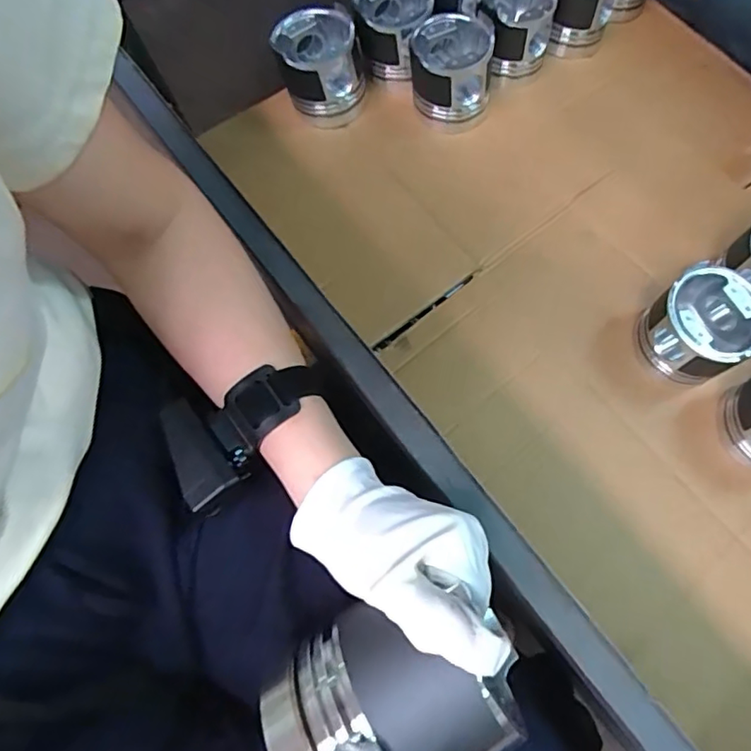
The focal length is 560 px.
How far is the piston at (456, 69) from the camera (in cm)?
70.8
